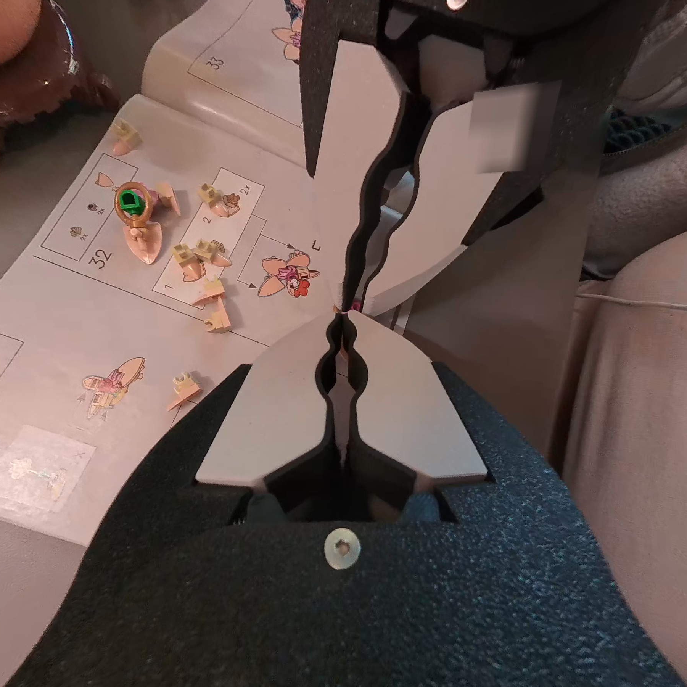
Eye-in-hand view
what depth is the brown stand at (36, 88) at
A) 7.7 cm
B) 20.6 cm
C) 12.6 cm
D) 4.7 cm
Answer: C
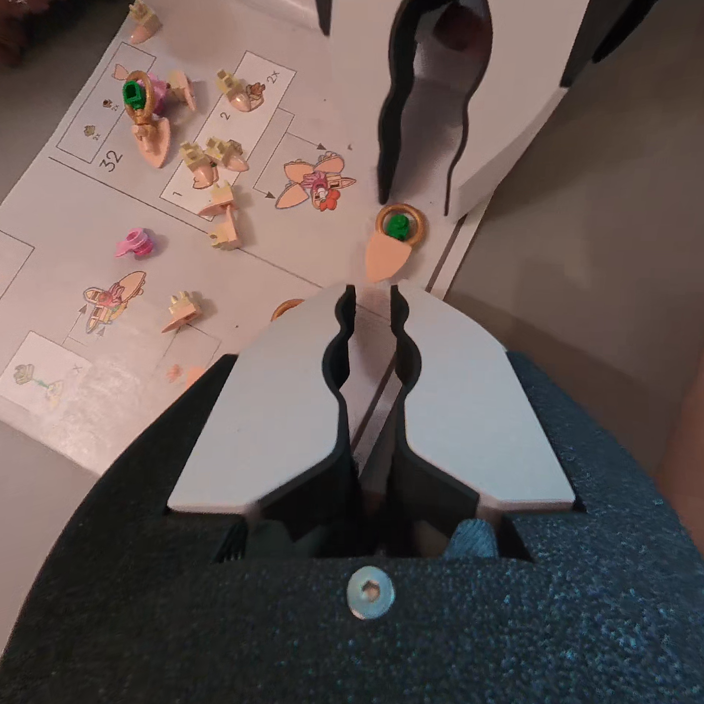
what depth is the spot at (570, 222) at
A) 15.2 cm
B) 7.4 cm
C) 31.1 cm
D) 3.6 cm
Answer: A
